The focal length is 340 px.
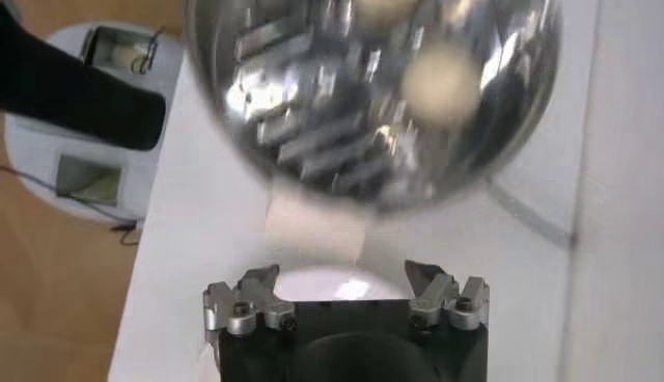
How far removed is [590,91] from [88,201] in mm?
1179

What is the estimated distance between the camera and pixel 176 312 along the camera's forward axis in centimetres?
44.3

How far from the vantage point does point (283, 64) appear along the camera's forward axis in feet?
1.083

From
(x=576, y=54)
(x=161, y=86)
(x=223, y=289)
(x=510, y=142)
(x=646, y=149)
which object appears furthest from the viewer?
(x=161, y=86)

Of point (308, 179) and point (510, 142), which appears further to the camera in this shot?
point (308, 179)

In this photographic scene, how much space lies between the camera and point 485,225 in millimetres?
487

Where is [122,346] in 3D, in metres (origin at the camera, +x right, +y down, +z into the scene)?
(-0.270, 0.191, 0.433)

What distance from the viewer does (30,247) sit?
115.6cm

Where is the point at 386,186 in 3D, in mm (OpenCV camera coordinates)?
(50, -10, 330)

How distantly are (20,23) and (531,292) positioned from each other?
102.3 cm

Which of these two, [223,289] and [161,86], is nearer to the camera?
[223,289]

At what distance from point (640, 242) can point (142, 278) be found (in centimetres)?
61.9

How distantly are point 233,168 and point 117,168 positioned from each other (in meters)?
0.778

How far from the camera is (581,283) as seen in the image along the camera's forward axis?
47.0 cm

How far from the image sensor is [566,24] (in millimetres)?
528

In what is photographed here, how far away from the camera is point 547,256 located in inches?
19.25

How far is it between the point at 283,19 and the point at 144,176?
79.0 cm

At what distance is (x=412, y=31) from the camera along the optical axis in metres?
0.340

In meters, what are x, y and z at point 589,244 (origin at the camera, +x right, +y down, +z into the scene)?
(0.354, 0.066, 0.469)

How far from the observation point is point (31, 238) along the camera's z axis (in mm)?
1158

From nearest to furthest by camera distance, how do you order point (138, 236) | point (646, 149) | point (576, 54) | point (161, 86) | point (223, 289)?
point (223, 289), point (646, 149), point (576, 54), point (161, 86), point (138, 236)

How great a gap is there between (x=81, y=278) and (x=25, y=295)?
18.7 centimetres
